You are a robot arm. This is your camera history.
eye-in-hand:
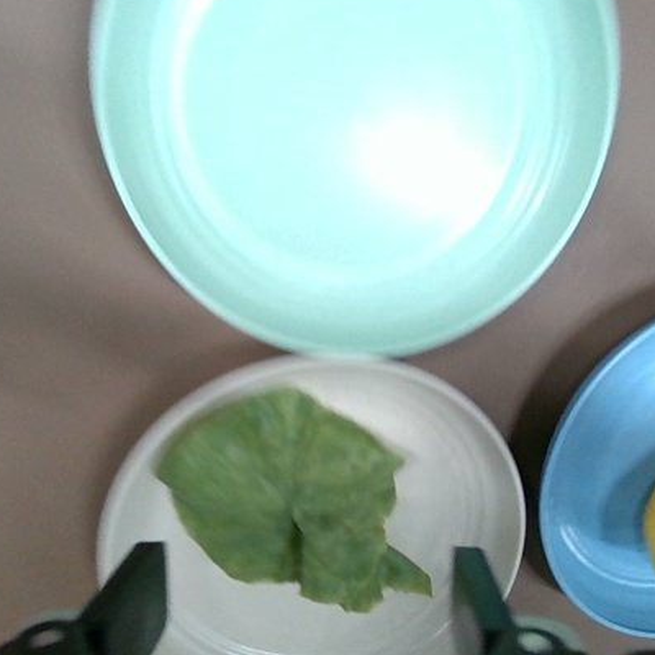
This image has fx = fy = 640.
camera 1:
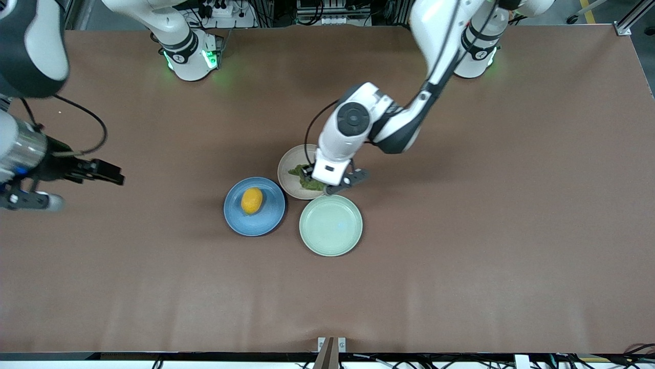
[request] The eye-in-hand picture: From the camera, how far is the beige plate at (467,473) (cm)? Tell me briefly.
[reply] Looks like 30.8 cm.
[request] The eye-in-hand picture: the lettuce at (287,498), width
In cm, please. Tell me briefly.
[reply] Just about 9.8 cm.
